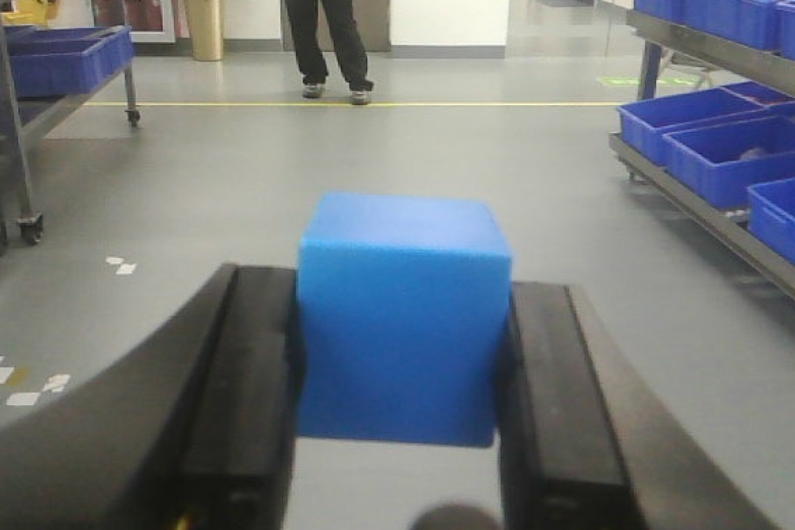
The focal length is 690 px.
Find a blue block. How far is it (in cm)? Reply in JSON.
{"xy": [404, 283], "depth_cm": 10.2}
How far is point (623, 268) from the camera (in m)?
2.193
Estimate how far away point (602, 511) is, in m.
0.073
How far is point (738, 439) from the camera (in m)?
1.490
